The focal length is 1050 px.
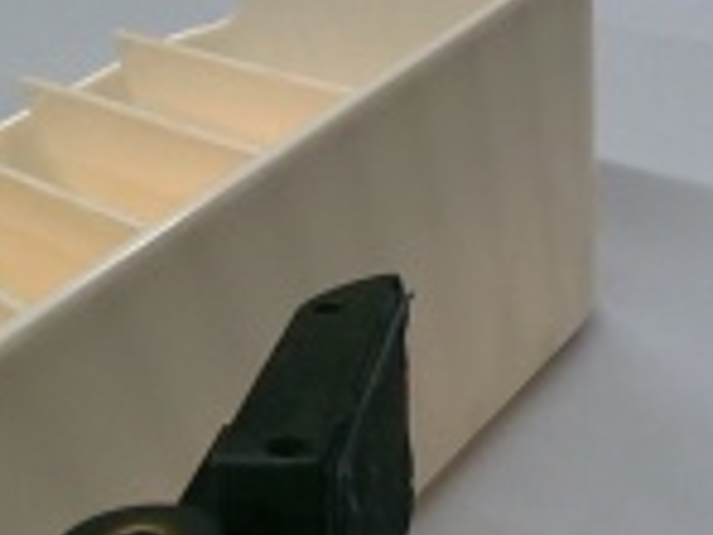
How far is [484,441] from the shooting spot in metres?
0.22

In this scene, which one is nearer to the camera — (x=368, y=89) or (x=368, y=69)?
(x=368, y=89)

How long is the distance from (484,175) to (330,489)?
12.3 centimetres

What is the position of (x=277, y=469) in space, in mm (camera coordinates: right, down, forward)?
(-5, 13, 71)

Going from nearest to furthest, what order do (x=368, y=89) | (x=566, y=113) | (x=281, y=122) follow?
(x=368, y=89) < (x=566, y=113) < (x=281, y=122)

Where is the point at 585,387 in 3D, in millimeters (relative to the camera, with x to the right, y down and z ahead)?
(51, 26, 225)

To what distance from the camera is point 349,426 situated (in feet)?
0.25

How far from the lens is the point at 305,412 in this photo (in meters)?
0.08

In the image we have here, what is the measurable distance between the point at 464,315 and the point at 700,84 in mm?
162

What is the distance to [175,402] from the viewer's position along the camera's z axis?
149 millimetres

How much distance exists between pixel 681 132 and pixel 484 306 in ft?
0.42

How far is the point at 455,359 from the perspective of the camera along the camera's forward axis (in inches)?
7.87

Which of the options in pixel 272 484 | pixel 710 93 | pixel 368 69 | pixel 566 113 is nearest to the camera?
pixel 272 484

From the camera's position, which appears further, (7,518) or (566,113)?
(566,113)

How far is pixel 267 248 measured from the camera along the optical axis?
0.499 feet

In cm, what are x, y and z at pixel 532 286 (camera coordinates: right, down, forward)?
(3.7, 0.4, 21.3)

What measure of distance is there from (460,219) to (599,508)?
64 millimetres

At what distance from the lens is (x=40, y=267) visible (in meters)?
0.24

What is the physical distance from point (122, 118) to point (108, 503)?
11.3 cm

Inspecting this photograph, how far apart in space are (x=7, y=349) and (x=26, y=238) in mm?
115

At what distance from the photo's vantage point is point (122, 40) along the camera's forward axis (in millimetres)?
271

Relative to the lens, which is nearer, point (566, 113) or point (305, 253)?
point (305, 253)

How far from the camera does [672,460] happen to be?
204mm
